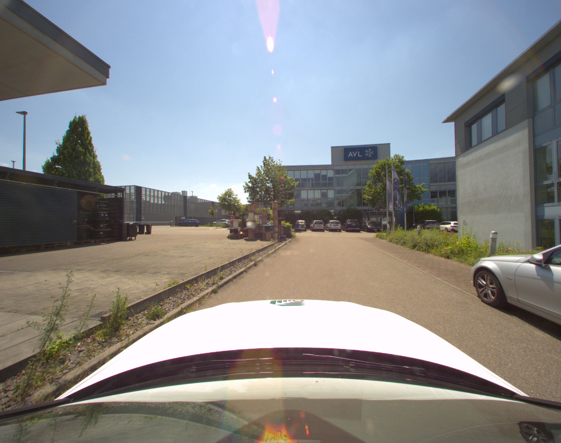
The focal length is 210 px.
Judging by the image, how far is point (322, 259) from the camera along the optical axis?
8.35 m

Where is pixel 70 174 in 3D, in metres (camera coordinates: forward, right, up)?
(15.27, -15.59, 3.30)

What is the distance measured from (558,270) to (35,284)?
9.15 m

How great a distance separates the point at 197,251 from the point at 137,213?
1887 inches

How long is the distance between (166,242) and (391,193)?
1767cm

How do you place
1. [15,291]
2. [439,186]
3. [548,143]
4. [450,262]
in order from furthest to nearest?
[439,186] > [548,143] > [450,262] > [15,291]

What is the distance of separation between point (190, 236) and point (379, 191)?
2325cm

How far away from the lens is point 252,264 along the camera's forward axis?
7.15 meters

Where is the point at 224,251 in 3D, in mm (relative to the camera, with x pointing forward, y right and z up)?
(9733, -2783, -1407)

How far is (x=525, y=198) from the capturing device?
10.0 m

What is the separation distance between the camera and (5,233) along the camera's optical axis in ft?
29.1

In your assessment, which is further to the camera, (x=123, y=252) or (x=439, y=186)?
(x=439, y=186)

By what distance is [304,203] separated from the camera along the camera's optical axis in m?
38.1

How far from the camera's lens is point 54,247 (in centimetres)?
1090

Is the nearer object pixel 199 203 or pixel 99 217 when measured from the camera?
pixel 99 217

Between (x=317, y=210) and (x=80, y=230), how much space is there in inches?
1280

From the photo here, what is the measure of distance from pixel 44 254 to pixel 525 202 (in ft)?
73.6

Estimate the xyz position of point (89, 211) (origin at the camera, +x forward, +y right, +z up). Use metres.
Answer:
(13.58, -12.58, 0.54)

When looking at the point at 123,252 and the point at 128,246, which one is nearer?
the point at 123,252

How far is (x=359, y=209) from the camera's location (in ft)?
111

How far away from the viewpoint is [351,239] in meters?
16.8

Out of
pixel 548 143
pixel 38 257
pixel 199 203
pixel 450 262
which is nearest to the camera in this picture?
pixel 450 262

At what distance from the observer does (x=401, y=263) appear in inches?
285
